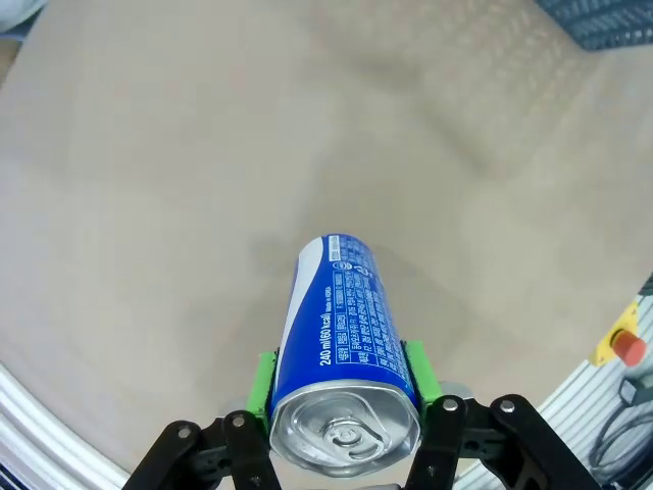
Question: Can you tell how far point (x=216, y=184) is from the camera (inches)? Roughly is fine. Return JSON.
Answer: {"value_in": 10}

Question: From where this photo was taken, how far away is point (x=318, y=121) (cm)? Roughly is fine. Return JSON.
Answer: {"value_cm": 23}

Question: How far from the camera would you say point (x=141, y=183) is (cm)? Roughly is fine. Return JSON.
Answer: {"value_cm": 24}

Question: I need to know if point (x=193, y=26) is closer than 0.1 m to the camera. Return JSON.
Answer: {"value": false}

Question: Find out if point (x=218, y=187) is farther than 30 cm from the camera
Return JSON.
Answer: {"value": false}

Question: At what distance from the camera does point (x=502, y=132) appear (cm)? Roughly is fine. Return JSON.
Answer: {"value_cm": 23}

